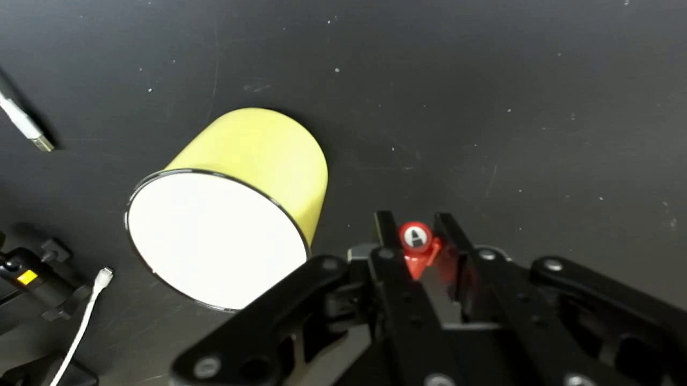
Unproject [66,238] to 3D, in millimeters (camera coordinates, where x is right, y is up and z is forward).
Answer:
(-249, -39, 351)

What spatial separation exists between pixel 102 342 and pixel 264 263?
0.363 metres

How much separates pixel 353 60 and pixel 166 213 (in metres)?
0.132

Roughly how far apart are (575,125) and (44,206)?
15.92 inches

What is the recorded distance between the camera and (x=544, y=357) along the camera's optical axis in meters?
0.075

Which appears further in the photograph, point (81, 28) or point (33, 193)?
point (33, 193)

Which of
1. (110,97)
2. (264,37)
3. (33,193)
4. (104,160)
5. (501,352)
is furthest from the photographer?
(33,193)

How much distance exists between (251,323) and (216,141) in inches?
5.29

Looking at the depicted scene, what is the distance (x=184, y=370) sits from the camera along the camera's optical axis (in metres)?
0.080

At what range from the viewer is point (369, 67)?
230 mm

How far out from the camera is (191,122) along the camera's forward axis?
0.266m

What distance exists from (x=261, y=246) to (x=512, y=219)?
0.595 ft

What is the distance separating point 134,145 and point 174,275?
0.384ft

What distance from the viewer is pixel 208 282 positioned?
0.717ft

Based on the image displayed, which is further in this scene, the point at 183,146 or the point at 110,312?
the point at 110,312

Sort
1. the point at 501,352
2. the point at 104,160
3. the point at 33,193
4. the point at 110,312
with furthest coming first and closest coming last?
the point at 110,312, the point at 33,193, the point at 104,160, the point at 501,352

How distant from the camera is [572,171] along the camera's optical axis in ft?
0.833

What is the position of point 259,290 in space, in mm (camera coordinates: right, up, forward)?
(-47, -52, 214)

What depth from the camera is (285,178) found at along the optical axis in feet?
0.648

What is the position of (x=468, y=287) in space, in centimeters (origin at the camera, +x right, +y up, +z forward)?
(4.0, -3.0, 12.8)

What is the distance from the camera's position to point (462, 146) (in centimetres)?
25.2

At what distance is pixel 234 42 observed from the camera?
23.1 cm

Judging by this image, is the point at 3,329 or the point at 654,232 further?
the point at 3,329
